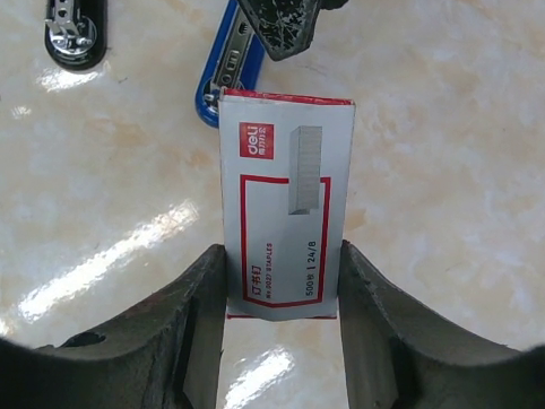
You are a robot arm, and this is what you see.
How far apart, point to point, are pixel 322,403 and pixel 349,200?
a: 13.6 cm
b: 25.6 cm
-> a
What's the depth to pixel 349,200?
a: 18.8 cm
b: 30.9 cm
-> b
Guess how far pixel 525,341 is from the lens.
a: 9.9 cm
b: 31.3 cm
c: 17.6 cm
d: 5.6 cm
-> b
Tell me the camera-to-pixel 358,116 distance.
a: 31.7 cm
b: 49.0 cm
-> a
